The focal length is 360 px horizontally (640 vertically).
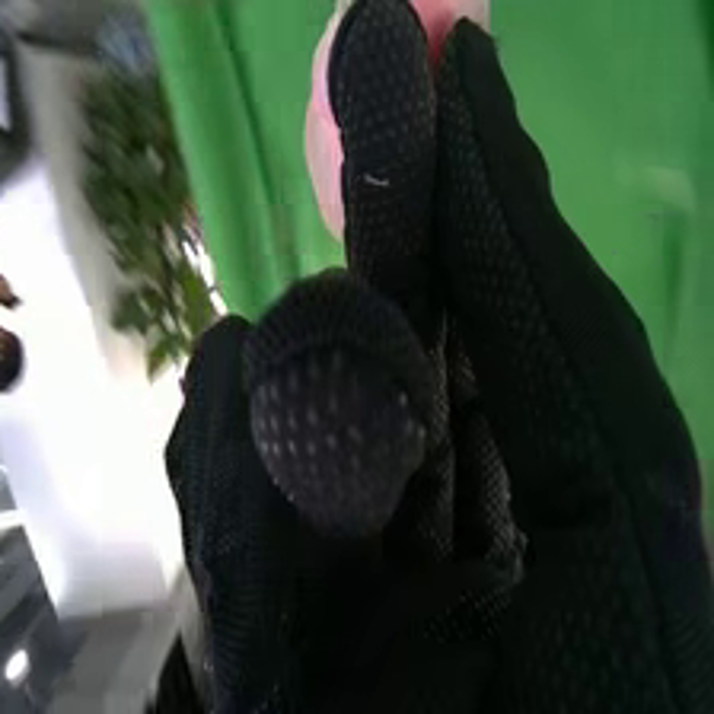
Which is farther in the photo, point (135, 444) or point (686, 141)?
point (135, 444)

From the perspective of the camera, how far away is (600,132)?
107.7cm

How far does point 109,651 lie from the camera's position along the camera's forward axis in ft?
8.903

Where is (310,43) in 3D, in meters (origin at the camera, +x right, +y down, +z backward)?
(-0.155, -0.548, -1.121)

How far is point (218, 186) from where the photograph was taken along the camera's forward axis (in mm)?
1254

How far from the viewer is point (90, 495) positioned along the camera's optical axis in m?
2.662

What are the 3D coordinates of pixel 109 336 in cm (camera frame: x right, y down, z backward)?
(-178.7, -7.3, -254.8)

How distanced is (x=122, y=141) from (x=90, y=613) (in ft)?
6.896

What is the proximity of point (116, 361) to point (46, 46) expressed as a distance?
1201 mm

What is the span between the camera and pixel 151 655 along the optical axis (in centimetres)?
258.9

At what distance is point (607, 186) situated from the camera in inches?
43.97

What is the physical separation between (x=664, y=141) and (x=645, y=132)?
0.186 feet

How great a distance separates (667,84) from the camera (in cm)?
101.2

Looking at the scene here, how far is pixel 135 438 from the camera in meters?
2.648

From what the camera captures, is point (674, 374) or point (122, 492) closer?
point (674, 374)

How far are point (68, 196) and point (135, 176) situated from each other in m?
0.403
